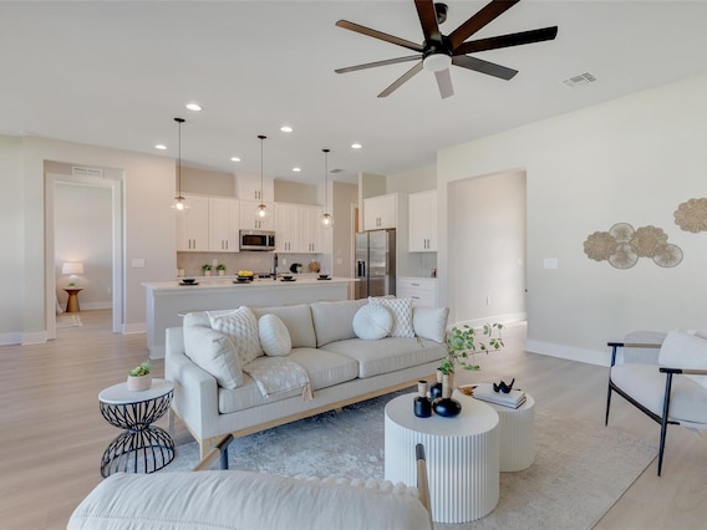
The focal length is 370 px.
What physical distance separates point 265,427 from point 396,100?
3527 millimetres

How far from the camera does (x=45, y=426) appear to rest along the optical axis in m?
2.87

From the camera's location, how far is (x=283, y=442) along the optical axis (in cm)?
258

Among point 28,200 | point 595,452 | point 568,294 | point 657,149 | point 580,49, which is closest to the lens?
point 595,452

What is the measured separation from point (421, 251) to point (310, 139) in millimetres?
2911

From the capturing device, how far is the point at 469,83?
3708 mm

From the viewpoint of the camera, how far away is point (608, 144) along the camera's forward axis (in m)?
4.19

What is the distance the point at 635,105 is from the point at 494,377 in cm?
334

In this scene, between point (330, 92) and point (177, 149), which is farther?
point (177, 149)

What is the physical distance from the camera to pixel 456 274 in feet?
20.4

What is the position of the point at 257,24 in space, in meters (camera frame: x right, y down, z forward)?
(-0.73, -1.82, 2.85)

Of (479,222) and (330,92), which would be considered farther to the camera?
(479,222)

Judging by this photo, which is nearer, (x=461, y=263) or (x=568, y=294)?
(x=568, y=294)

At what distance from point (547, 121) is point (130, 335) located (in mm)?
6924

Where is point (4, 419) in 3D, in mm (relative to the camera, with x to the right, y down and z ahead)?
(-2699, 1201, 2991)

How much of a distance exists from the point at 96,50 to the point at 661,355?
497 cm

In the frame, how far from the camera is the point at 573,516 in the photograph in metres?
1.79

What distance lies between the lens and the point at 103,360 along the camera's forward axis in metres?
4.69

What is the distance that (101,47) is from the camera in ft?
10.4

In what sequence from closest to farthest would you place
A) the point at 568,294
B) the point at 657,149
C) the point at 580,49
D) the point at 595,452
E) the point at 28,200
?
the point at 595,452, the point at 580,49, the point at 657,149, the point at 568,294, the point at 28,200

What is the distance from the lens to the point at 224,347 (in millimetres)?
2317

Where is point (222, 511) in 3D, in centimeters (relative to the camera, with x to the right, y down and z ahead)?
(-22, 42, 65)

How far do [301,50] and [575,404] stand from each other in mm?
3832
